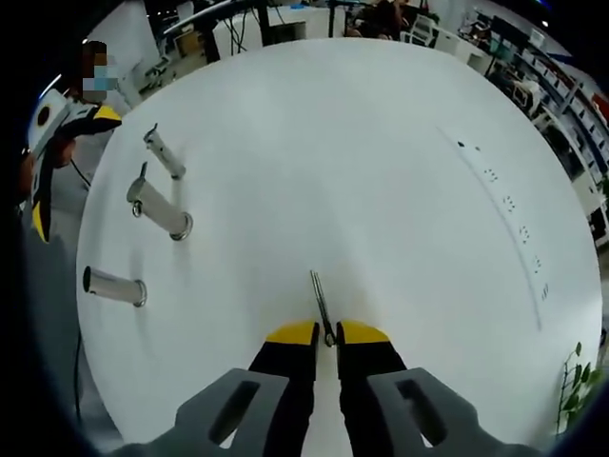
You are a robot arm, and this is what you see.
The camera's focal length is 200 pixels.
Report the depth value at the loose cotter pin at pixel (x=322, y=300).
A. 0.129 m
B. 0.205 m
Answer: A
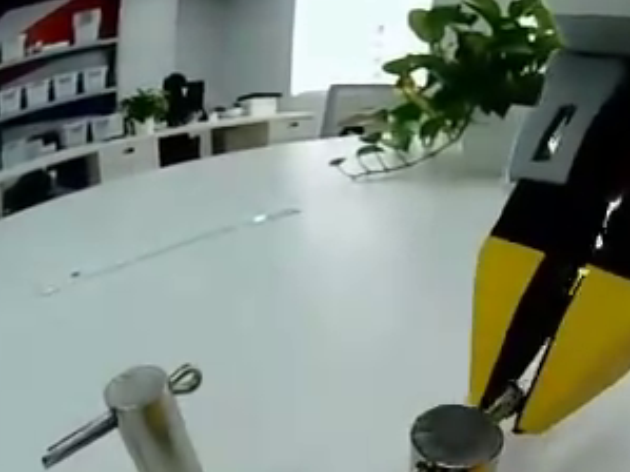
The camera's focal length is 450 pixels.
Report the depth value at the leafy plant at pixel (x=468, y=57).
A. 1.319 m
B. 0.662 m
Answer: B
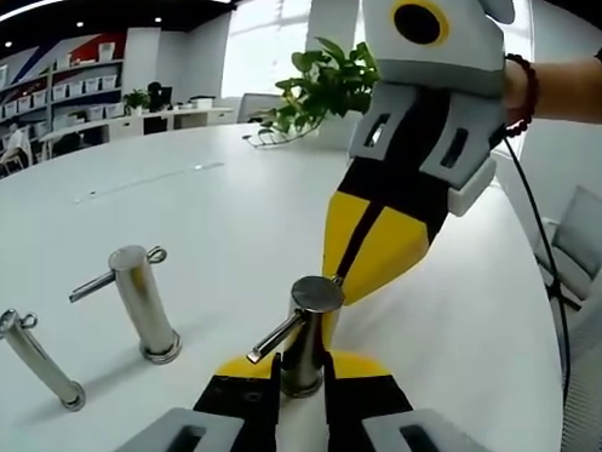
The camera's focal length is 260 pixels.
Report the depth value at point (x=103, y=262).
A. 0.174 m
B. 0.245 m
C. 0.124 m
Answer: A
